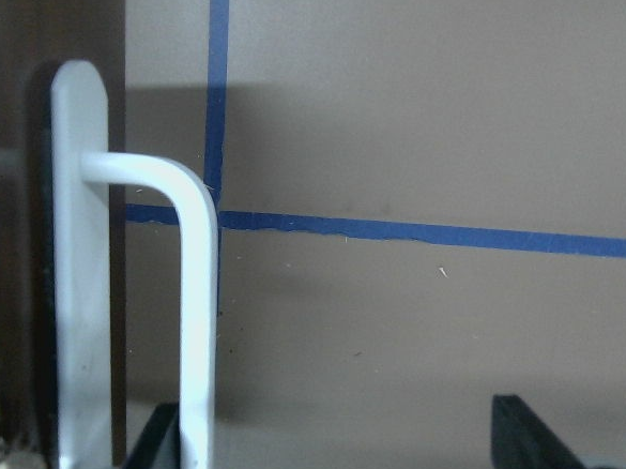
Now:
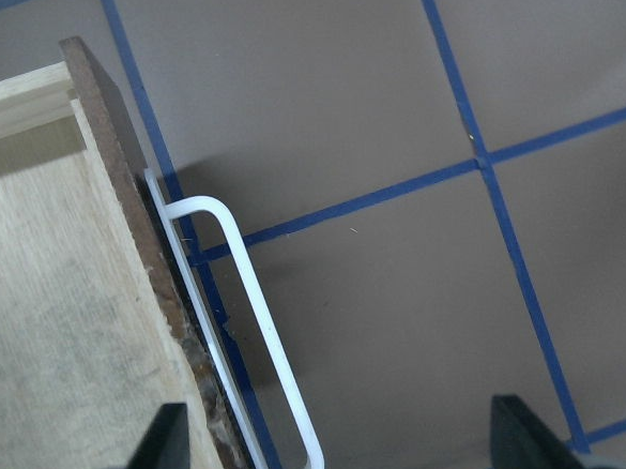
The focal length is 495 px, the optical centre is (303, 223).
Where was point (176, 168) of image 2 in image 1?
[227, 78]
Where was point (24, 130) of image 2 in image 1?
out of view
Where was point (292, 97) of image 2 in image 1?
[439, 40]
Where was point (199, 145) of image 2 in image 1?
[274, 57]
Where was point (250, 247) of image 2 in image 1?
[286, 234]
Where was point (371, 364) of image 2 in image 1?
[384, 459]
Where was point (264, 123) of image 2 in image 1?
[381, 63]
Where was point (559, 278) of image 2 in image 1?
out of view
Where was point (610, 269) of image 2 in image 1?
out of view
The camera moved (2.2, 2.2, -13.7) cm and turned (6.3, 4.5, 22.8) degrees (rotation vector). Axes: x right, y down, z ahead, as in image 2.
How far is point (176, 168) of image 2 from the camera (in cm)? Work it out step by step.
Same point in image 1: (227, 78)
Lens distortion: small
With the camera's turn undone = (227, 78) rotated by (-6.3, -4.5, -22.8) degrees = (150, 180)
Disparity in x = 150 - 176 = -26 px
Pixels from centre = 150 - 303 = -153 px
Depth = (focal length · move right - pixels from centre · move ahead) / disparity = (495 · 2.2 - (-153) · (-13.7)) / (-26) = (1089 - 2096.1) / (-26) = -1007.1 / (-26) = 38.7 cm
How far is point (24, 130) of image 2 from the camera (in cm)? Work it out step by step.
Same point in image 1: out of view, so can't triangulate
Depth by eye ≈ 27.3 cm
